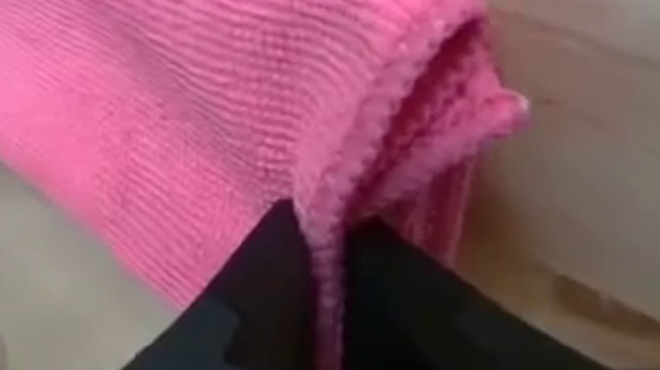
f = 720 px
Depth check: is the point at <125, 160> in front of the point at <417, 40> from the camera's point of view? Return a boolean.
False

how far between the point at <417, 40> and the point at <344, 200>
0.02 m.

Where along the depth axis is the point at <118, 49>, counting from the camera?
0.13 m.

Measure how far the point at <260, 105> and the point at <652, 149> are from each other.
0.05 m.

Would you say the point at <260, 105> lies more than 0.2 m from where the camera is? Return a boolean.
False

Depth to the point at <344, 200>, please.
0.09 m.

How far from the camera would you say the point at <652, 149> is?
0.09 m.

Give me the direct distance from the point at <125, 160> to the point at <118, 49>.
0.02 m.

